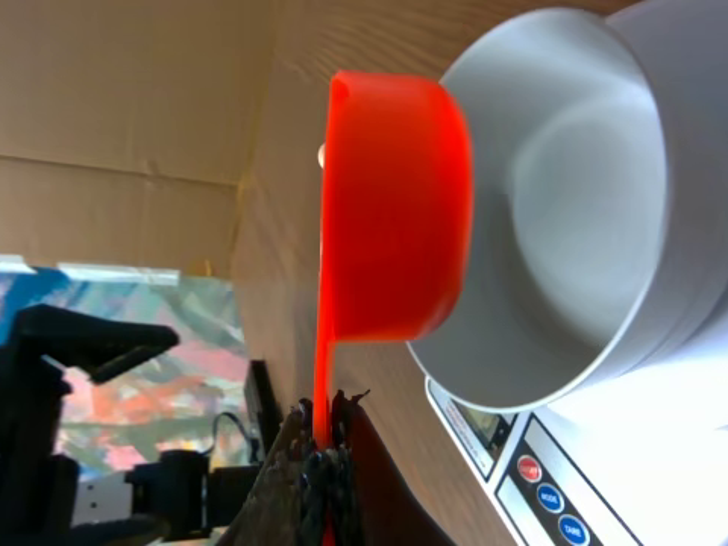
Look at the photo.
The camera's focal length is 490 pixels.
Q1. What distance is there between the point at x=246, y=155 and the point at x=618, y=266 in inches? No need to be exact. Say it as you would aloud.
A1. Thirty-two inches.

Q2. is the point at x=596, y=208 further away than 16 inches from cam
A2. No.

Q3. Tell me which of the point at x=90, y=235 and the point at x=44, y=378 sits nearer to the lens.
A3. The point at x=44, y=378.

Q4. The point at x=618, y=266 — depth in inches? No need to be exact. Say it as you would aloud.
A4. Seven inches.

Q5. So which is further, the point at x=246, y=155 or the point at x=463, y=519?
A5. The point at x=246, y=155.

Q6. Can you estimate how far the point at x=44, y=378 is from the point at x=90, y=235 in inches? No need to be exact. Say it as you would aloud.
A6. Twenty-eight inches.

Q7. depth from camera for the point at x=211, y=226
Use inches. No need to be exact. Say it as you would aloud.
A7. Thirty-eight inches.

